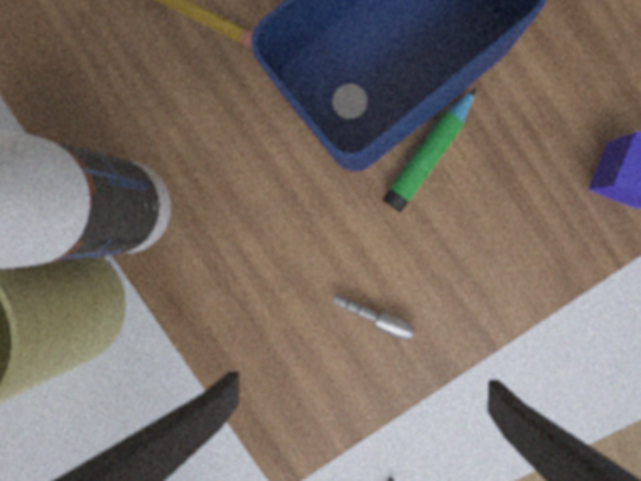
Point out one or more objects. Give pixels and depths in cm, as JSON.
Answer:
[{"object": "bottle", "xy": [16, 199], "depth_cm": 19.5}, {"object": "marker", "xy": [427, 154], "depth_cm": 27.4}, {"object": "coin", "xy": [350, 102], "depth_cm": 28.8}, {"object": "cube", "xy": [640, 171], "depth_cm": 24.4}, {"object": "bin", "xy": [402, 19], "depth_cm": 28.5}, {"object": "plug", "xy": [380, 319], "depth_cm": 28.4}]

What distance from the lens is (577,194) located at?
0.279 meters

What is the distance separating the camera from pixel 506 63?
28.1 cm

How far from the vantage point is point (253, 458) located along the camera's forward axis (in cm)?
31.0

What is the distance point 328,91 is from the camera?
0.292 meters

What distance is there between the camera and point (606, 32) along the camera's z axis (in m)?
0.273

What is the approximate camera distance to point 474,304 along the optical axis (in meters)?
0.289

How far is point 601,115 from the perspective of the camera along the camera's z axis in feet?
0.903

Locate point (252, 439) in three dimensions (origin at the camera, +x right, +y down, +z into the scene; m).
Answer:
(-0.042, 0.128, 0.309)

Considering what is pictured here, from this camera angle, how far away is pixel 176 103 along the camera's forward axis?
0.307 meters
